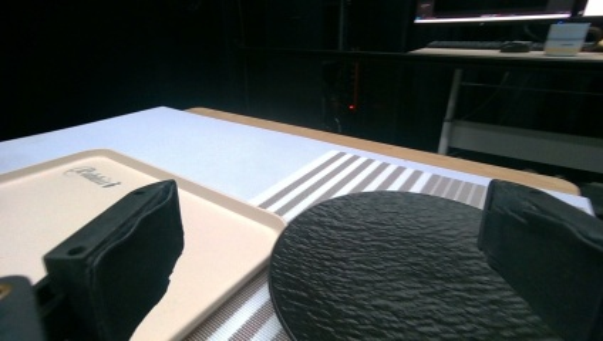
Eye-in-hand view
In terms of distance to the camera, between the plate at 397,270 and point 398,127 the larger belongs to point 398,127.
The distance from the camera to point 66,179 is 15.6 inches.
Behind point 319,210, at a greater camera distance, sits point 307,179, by 4.2 inches.
